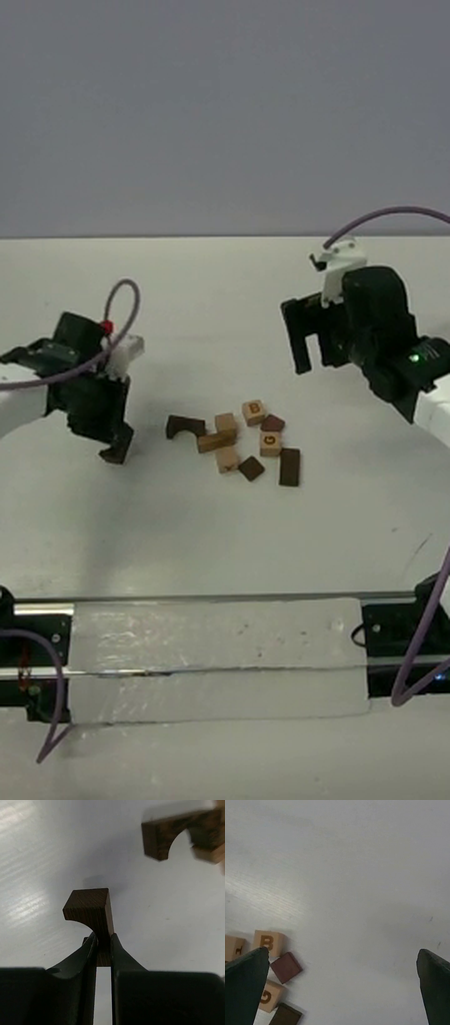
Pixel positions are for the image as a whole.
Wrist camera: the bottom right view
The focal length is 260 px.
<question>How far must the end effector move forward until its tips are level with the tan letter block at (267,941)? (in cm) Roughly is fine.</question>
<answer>10 centimeters.</answer>
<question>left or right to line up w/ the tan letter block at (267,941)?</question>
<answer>Left.</answer>
